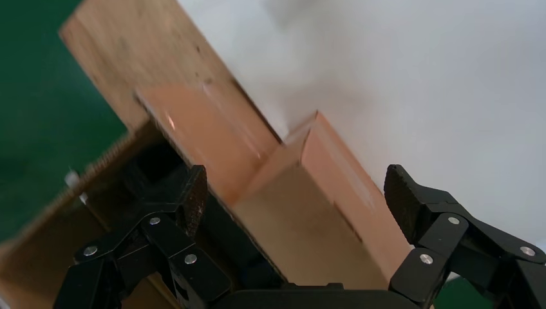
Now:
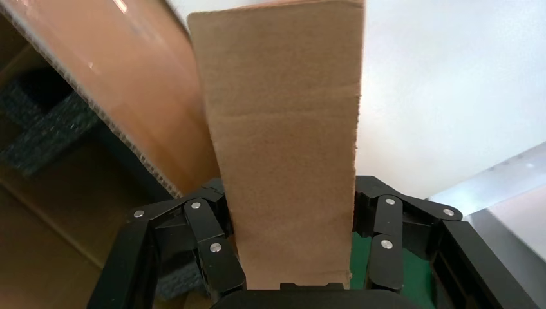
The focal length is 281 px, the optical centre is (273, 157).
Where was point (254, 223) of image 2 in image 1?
hidden
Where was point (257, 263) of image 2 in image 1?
out of view
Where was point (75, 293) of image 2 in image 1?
out of view
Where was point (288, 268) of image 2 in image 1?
out of view
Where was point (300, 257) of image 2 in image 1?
out of view
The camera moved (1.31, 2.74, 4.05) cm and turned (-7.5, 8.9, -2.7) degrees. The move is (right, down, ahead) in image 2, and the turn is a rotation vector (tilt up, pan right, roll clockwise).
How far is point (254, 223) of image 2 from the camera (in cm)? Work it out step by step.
In image 1: hidden, so can't triangulate
Depth by eye: about 12.8 cm
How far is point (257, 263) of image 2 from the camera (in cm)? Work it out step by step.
In image 1: out of view, so can't triangulate
Depth by eye: about 13.9 cm
